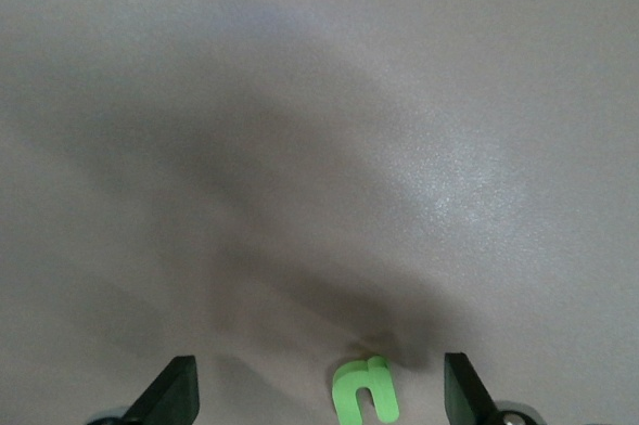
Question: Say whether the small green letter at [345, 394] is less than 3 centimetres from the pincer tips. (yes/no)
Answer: yes

